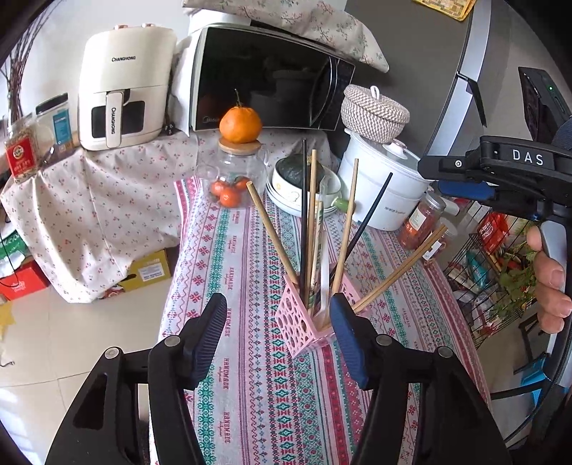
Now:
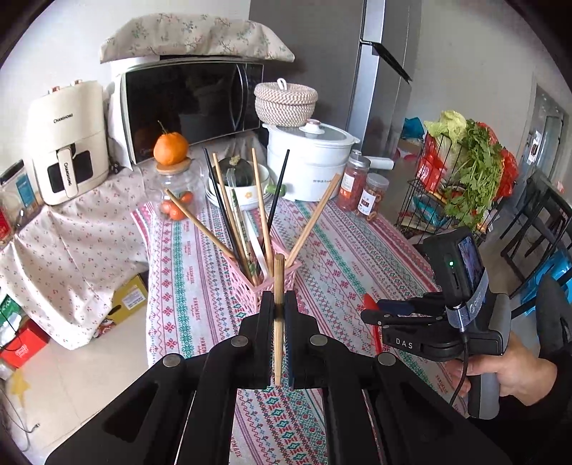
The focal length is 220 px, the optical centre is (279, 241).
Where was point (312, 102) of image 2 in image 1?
[403, 123]
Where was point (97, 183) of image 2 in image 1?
[144, 139]
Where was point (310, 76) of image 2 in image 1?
[397, 93]
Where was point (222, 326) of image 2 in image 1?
[254, 350]
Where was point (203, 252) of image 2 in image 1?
[250, 255]
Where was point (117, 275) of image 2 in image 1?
[140, 243]
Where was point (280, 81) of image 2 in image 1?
[373, 88]
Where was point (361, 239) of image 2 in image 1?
[415, 285]
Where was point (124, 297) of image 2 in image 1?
[142, 267]
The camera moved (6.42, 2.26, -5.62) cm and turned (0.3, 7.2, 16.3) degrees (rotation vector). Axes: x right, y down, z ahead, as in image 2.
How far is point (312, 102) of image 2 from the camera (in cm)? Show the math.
Match in image 1: (403, 123)
Lens distortion: too large to triangulate
Estimated depth ≈ 47.8 cm
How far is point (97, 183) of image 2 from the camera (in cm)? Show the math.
Match in image 1: (144, 139)
Lens distortion: too large to triangulate
Estimated depth ≈ 41.8 cm
